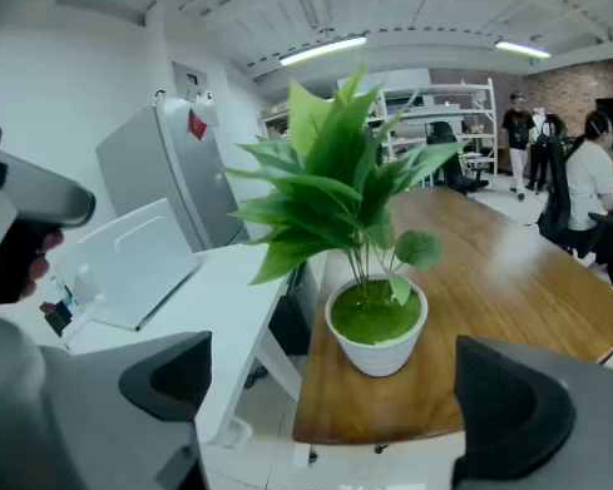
I need to know if point [319, 395] is closer than 30 cm to the camera. (yes/no)
Answer:
Yes
Is the camera more than 50 cm away from point [303, 391]? (yes/no)
Answer:
No
Does the camera see point [166, 261] at a greater distance than point [241, 338]? (yes/no)
Answer:
Yes
